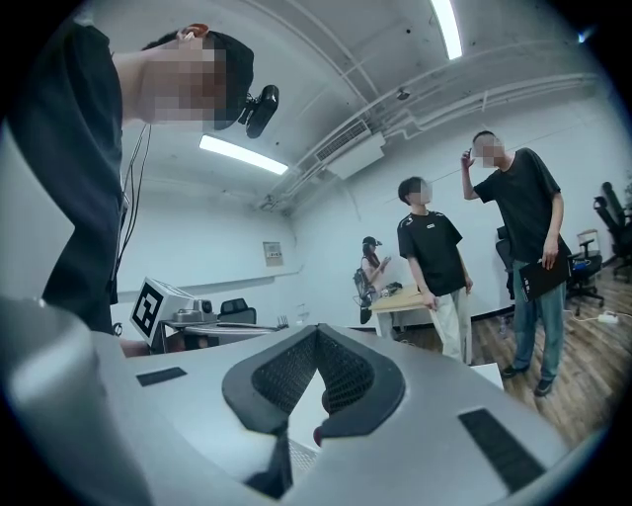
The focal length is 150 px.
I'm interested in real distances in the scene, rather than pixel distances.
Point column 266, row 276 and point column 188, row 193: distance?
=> Somewhere around 7.4 feet.
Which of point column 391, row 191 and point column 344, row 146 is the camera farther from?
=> Point column 391, row 191, by depth.
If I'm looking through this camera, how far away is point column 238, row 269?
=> Somewhere near 8.7 feet.
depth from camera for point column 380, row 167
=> Its depth is about 7.6 feet.
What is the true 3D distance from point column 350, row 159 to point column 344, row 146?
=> I get 0.9 feet.
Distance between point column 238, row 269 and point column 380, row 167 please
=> Roughly 10.5 feet in a straight line.
